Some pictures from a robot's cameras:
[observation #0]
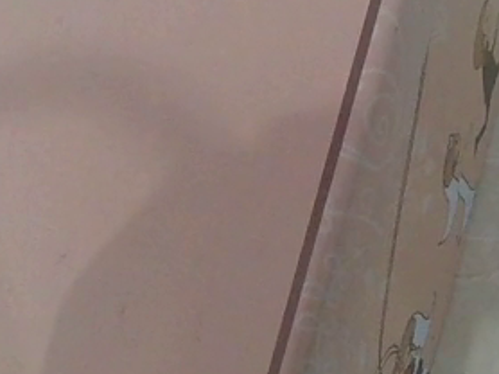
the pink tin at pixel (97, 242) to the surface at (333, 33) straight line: 1.7 in
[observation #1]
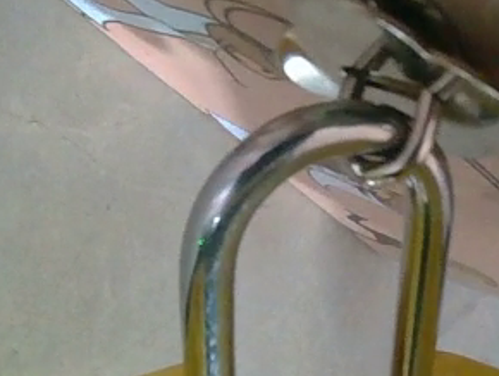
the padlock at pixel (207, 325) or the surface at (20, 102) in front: the padlock at pixel (207, 325)
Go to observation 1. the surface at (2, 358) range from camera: 3.9 in
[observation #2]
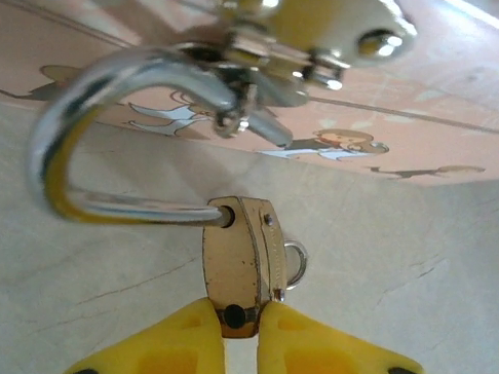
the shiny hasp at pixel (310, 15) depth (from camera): 1.7 in
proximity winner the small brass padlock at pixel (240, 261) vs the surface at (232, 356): the surface at (232, 356)
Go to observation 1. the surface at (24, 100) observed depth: 3.5 in
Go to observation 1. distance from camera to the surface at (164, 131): 4.3 in
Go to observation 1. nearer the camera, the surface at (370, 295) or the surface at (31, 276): the surface at (31, 276)
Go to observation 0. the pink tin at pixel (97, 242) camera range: 3.9 in
